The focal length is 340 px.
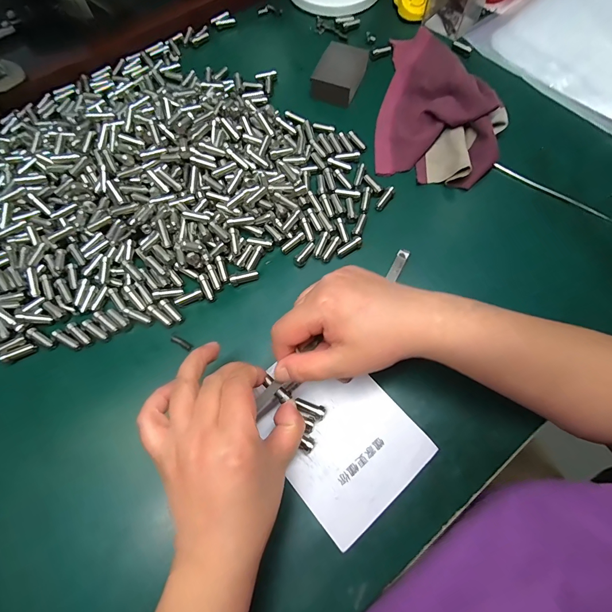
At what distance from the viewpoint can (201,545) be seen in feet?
0.624

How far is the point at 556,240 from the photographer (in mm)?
337

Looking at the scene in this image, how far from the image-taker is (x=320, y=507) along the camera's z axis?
0.833 ft

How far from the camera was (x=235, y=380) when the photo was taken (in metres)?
0.219

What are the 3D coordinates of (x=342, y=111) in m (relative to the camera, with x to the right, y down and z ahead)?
(0.045, -0.239, 0.415)

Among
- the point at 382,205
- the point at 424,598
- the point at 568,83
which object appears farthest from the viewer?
the point at 568,83

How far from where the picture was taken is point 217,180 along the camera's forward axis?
355 millimetres

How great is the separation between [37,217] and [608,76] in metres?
0.659

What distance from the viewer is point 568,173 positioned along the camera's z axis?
1.246 feet

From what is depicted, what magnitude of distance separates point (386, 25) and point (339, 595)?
64.0 cm

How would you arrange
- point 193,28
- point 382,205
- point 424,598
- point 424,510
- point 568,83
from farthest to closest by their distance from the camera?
point 193,28 > point 568,83 > point 382,205 > point 424,510 > point 424,598

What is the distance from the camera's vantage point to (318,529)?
25.0cm

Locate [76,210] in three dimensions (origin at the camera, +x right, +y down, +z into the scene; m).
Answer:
(-0.238, -0.098, 0.351)

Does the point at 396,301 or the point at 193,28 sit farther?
the point at 193,28

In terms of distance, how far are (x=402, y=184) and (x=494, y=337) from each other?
0.209m

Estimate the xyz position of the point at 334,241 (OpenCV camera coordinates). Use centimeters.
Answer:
(2.8, -6.3, 33.3)

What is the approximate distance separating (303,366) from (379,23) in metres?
0.503

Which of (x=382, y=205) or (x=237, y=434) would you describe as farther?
(x=382, y=205)

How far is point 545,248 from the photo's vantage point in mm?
339

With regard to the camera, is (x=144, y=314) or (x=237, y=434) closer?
(x=237, y=434)

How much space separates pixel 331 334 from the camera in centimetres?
22.9

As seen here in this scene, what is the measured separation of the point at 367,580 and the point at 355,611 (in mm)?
20

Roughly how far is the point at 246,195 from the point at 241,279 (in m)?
0.085
